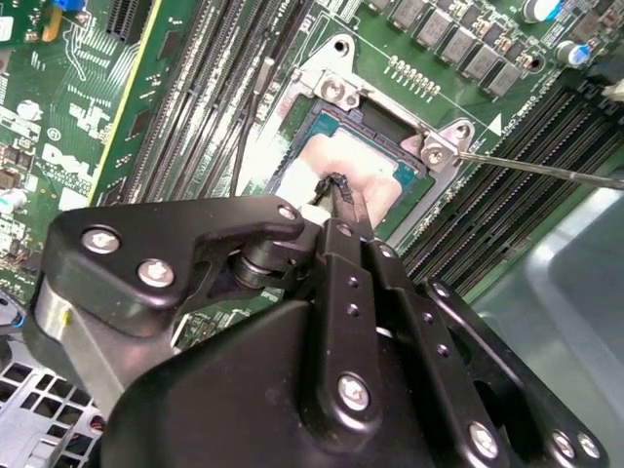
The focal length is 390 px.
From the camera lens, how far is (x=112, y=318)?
0.069m

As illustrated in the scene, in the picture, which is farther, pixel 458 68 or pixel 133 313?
pixel 458 68

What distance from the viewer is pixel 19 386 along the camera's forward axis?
9.06 inches

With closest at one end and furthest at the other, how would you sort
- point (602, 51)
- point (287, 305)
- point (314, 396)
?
1. point (314, 396)
2. point (287, 305)
3. point (602, 51)

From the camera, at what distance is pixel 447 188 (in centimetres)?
16.1

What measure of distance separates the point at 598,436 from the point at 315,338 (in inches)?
4.25

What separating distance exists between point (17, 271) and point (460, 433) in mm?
219

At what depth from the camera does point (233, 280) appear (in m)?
0.113

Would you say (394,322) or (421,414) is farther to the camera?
(394,322)

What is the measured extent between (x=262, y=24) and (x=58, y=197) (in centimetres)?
11.9

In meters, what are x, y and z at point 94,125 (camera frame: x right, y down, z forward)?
(-0.088, -0.043, 0.155)

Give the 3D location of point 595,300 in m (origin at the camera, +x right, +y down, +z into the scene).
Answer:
(0.107, 0.026, 0.143)

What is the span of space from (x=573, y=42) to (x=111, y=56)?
16.6cm

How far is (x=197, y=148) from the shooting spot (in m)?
0.156

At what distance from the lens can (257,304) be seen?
202 millimetres

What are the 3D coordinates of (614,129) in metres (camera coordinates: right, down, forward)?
(0.115, -0.039, 0.145)

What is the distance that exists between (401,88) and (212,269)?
9.6 centimetres

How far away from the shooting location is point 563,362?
0.461 feet

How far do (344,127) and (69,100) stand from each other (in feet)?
0.357

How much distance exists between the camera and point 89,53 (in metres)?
0.142

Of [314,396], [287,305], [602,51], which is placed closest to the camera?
[314,396]

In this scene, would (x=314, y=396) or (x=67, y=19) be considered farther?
(x=67, y=19)

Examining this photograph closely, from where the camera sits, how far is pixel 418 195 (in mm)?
163
